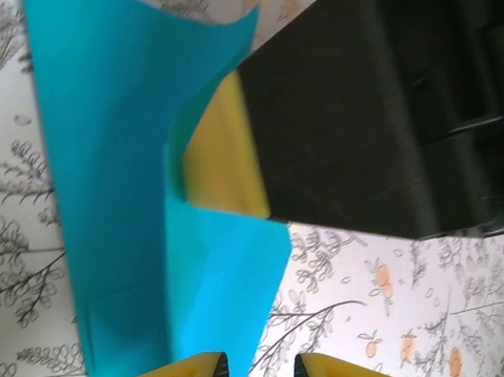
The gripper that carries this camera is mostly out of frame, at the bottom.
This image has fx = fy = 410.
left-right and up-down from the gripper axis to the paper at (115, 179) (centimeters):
4.8 left and 2.6 up
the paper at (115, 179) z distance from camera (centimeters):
13.4
